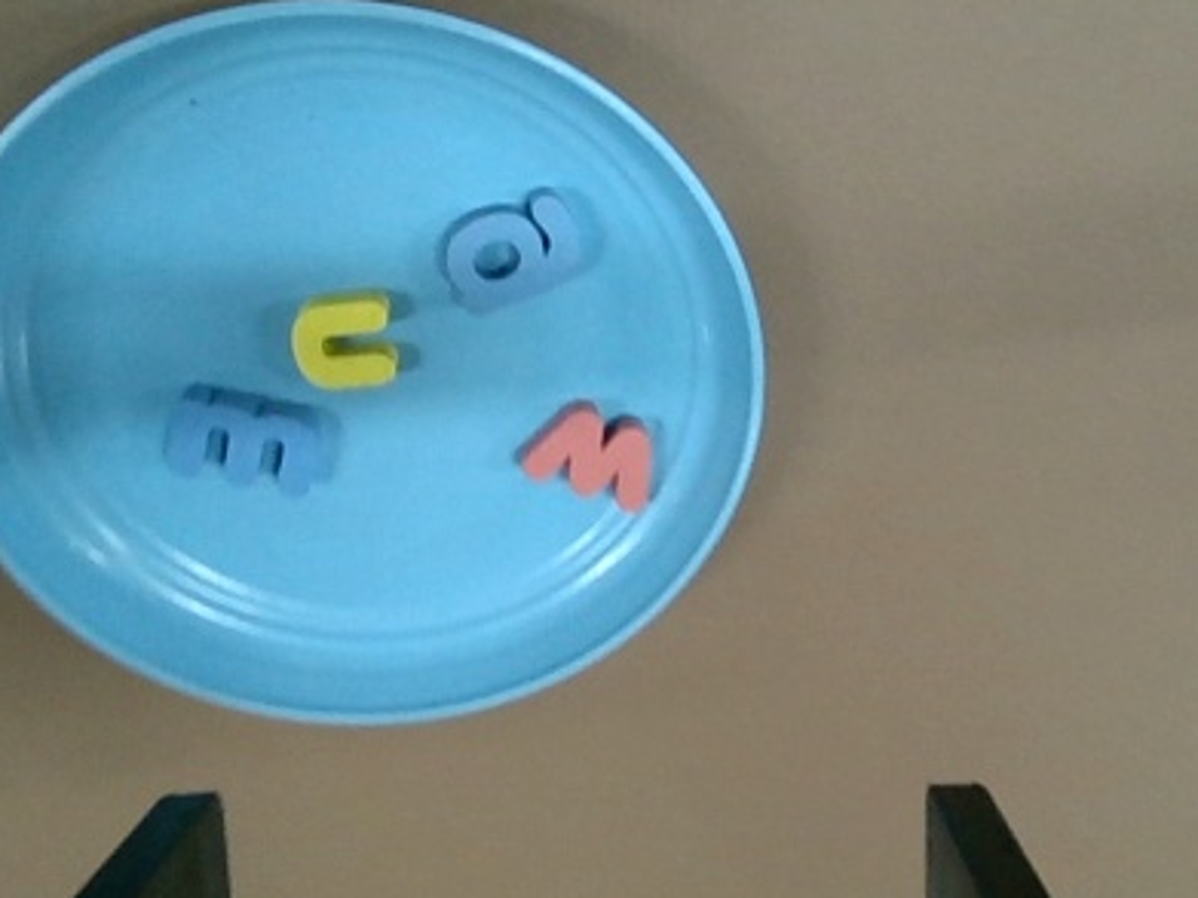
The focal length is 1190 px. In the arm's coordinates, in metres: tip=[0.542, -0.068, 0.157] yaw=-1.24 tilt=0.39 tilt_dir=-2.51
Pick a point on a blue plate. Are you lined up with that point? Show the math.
Blue plate: pixel (280, 544)
Going straight down, the gripper lands at: (535, 323)
Offset right in the image ≈ -0.073 m
Offset up in the image ≈ -0.062 m
Image right, in the arm's axes = (cos(yaw), sin(yaw)) = (cos(-1.24), sin(-1.24)) = (0.325, -0.946)
Image up, in the arm's axes = (-sin(yaw), cos(yaw)) = (0.946, 0.325)
Move = offset right × image right + offset up × image up = -0.073 × (0.325, -0.946) + (-0.062) × (0.946, 0.325) = (-0.082, 0.049) m
New position = tip + move = (0.542, -0.068) + (-0.082, 0.049) = (0.460, -0.019) m
Length of the move = √((-0.082)² + 0.049²) = 0.096 m
Lined up (within 0.02 m)? 0.096 ≥ 0.02, so no
